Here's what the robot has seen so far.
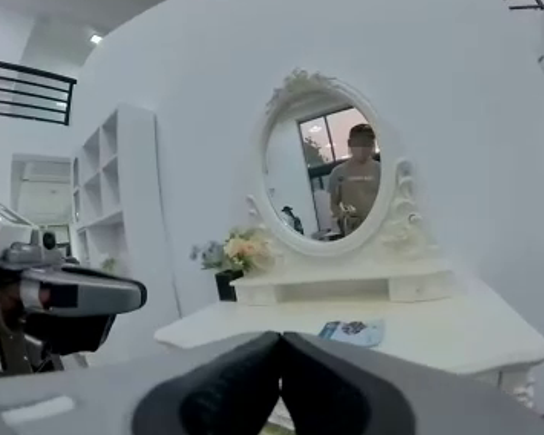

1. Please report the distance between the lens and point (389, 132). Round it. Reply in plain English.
Estimated at 72 cm.
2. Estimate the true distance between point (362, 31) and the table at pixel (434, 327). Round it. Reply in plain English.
Around 104 cm, point to point.
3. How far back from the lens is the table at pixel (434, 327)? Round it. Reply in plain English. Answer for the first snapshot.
42 cm.
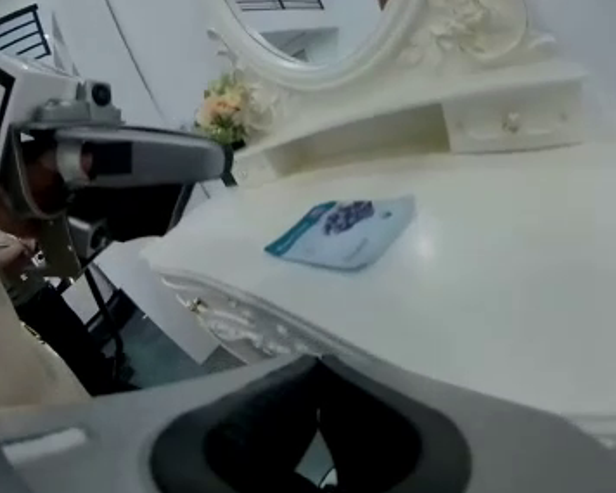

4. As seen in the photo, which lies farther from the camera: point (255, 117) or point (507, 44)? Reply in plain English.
Point (255, 117) is the farther one.
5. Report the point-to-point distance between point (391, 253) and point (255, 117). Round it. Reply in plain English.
Looks like 59 cm.
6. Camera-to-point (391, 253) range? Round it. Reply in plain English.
It's about 22 cm away.
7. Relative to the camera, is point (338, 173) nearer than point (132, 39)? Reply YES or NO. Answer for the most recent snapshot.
YES
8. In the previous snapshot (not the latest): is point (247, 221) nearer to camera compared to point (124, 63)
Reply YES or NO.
YES
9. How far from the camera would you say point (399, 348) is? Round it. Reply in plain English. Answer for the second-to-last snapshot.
Roughly 39 cm.
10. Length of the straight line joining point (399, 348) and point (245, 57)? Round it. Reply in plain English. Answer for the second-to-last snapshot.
That's roughly 128 cm.
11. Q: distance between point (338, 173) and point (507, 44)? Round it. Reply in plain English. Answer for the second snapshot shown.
I get 35 cm.
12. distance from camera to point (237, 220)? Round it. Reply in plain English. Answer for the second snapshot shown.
It's roughly 49 cm from the lens.
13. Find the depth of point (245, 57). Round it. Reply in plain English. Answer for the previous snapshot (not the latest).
Around 101 cm.
